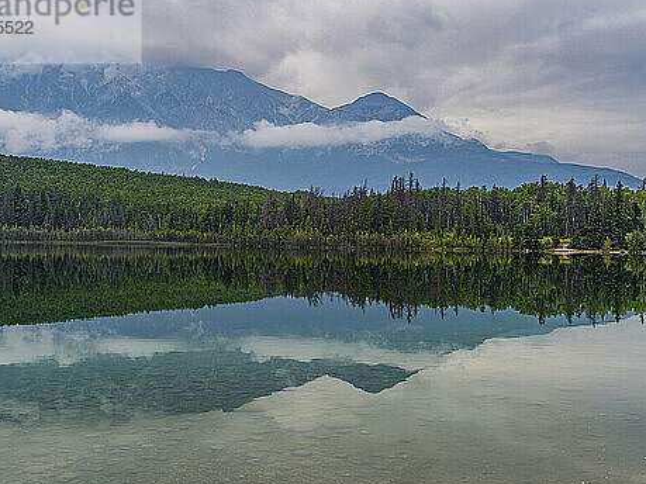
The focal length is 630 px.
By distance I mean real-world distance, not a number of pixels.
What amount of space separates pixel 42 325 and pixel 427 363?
22770mm

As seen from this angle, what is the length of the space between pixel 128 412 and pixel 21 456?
3.96 meters

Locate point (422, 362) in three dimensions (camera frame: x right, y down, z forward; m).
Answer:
(4.33, 5.21, 27.23)

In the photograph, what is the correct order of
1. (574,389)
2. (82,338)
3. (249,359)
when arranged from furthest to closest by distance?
(82,338)
(249,359)
(574,389)

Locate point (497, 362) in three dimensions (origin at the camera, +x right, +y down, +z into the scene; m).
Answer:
(7.58, 5.23, 27.19)

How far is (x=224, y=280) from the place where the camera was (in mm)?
71200

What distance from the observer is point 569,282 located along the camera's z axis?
70053 millimetres

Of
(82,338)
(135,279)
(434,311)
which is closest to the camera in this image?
(82,338)

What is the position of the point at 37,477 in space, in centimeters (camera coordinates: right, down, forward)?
(-633, 524, 1438)

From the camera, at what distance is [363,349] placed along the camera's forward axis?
30486mm

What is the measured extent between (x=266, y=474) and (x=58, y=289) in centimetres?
4899

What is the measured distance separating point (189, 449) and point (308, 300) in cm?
3638

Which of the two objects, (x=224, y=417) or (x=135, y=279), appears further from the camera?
(x=135, y=279)

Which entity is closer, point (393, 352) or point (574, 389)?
point (574, 389)

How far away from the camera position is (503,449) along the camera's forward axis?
15991 millimetres

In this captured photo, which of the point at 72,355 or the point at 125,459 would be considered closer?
the point at 125,459

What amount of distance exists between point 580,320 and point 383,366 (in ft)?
65.3

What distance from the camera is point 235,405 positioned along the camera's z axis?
66.0ft

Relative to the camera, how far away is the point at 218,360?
2756 centimetres

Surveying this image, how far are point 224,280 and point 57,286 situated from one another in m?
17.5

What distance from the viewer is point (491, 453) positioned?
15672 mm

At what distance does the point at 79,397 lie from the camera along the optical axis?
21.2m

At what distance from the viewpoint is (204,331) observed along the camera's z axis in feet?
118
